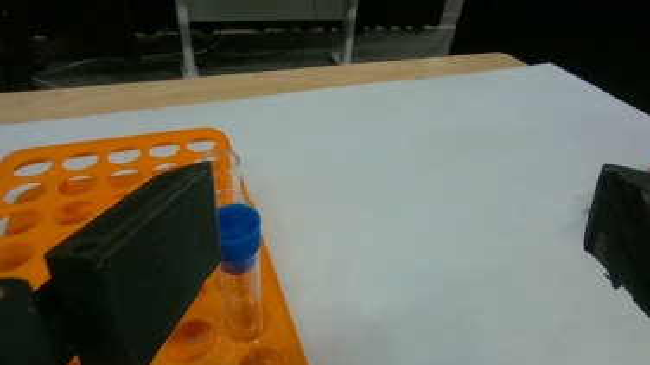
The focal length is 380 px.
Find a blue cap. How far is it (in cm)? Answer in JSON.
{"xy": [241, 236], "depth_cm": 11.3}
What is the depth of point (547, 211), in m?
0.325
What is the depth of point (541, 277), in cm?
26.6
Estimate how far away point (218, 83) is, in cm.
44.5
